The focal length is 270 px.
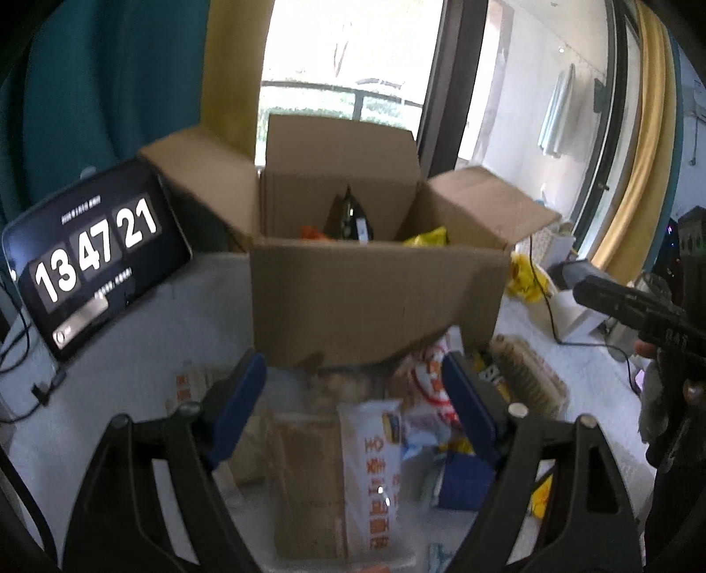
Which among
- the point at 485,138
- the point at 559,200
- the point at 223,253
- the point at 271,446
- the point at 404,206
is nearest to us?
the point at 271,446

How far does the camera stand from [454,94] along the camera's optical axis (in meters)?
0.378

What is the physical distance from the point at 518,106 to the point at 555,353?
7.025ft

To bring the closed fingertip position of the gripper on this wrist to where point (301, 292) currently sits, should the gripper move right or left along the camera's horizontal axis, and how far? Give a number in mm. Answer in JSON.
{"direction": "left", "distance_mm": 36}

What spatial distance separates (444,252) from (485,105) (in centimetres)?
216.3

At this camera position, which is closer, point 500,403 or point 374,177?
point 500,403

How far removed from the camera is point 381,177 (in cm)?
41.3

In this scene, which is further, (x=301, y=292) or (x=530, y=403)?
(x=530, y=403)

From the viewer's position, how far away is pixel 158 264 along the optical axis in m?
0.283

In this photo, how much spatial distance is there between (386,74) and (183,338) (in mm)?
1981

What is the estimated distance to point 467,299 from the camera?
247mm

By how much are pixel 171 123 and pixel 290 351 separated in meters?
0.315

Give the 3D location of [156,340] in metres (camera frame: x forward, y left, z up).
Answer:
(0.233, 0.210, -0.059)

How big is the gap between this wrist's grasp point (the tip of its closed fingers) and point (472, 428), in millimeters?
70

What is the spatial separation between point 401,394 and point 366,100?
1.918 metres

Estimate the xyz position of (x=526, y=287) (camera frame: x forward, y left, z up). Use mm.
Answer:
(349, -267, -2)

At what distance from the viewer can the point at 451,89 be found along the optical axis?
37.1 centimetres

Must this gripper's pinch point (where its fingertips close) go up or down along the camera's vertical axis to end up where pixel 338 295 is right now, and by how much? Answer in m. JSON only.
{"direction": "up", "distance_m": 0.028}

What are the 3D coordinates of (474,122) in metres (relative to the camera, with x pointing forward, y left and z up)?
(1.671, -0.969, 1.281)

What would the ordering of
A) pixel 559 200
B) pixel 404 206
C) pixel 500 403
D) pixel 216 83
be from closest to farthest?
pixel 500 403, pixel 216 83, pixel 404 206, pixel 559 200

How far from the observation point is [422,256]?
0.710 ft

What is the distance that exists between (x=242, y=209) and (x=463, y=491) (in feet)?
0.946

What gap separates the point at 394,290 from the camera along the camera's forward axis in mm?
218

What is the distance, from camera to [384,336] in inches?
9.01

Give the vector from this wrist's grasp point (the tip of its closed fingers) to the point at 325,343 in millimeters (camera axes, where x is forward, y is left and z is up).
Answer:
(85, 20, -11)

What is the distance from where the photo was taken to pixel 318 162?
381 mm

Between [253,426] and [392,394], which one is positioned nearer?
[253,426]
